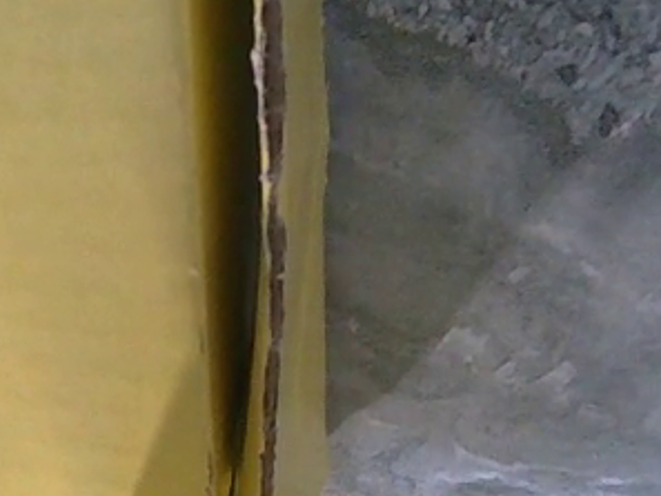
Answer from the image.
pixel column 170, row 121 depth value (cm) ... 8.3
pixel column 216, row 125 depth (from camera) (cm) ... 8.4
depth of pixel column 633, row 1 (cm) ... 9.9
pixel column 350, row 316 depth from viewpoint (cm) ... 11.3
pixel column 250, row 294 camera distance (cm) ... 8.6
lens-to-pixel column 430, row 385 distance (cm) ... 11.4
